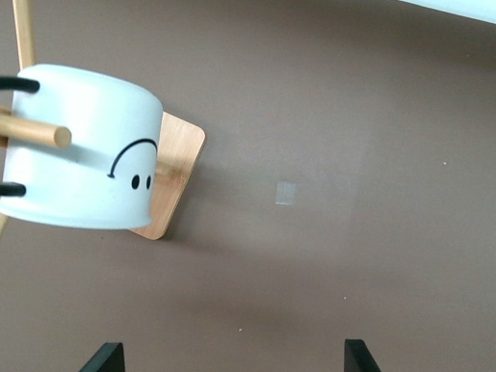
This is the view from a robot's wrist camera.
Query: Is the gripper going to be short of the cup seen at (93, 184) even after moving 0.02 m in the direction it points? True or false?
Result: True.
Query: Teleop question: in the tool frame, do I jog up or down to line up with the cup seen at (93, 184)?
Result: Up.
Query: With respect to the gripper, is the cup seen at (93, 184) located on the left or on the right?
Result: Left.
